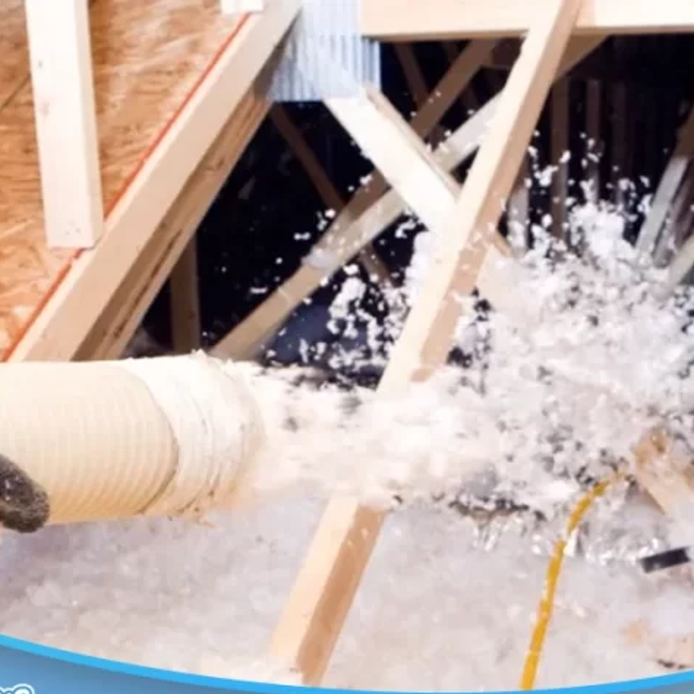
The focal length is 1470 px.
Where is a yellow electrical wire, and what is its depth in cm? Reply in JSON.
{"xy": [557, 577], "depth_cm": 194.9}
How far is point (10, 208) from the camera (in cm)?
180.0
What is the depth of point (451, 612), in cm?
206.3
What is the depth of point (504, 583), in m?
2.146
